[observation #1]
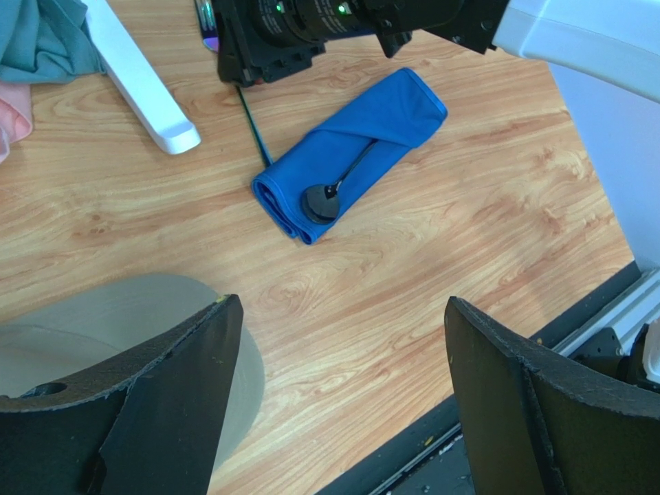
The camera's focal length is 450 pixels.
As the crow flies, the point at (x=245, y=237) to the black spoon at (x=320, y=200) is 7.9 cm.
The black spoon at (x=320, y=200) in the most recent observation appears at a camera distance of 42.7 cm.
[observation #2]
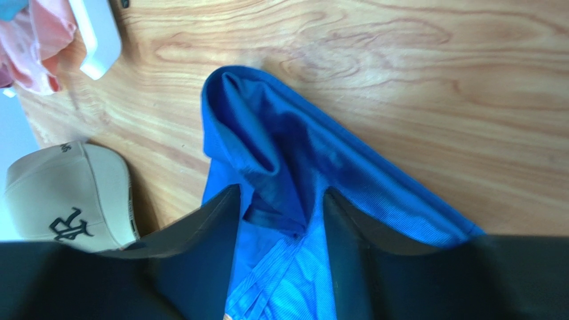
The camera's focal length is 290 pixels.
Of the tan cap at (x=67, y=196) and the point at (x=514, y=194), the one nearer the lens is the point at (x=514, y=194).
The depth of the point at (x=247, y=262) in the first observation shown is 40.2 cm.
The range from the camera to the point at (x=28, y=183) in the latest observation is 36.7 cm.
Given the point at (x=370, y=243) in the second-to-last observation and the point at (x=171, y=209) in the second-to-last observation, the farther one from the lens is the point at (x=370, y=243) in the second-to-last observation.
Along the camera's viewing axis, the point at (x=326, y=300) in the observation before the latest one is 42.7 cm out.
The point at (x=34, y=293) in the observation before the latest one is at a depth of 32.5 cm.
